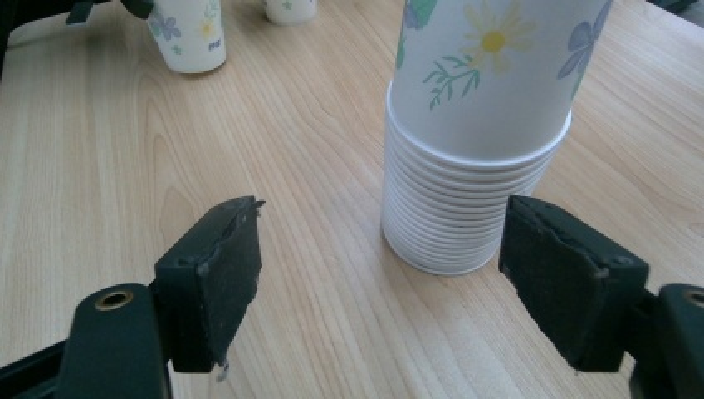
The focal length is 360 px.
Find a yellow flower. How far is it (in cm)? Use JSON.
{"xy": [500, 34], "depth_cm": 9.5}
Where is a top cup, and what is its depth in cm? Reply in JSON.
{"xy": [492, 55], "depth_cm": 10.0}
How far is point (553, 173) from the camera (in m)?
0.240
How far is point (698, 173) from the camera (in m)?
0.233
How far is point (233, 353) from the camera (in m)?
0.186
